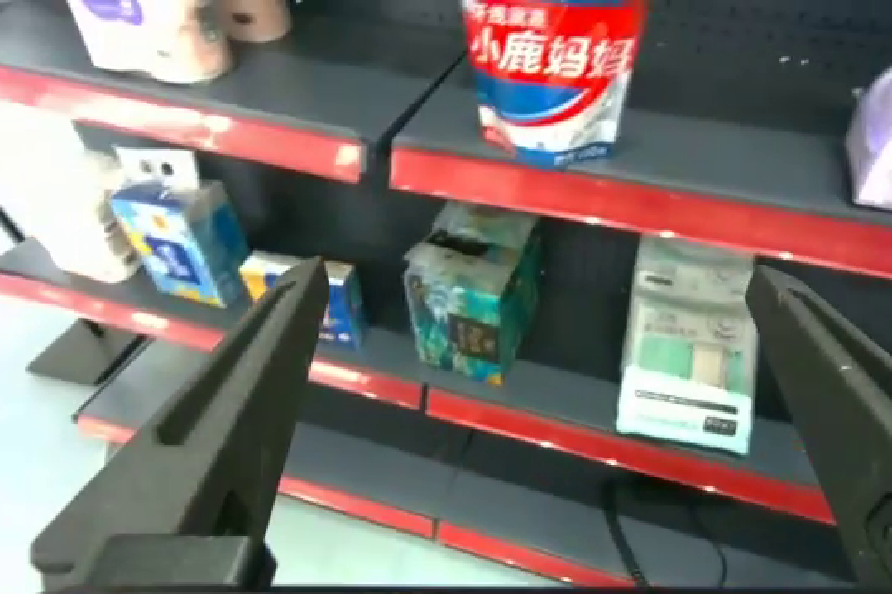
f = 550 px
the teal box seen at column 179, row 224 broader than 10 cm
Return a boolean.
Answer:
true
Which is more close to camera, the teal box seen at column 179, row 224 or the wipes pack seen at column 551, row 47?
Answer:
the wipes pack
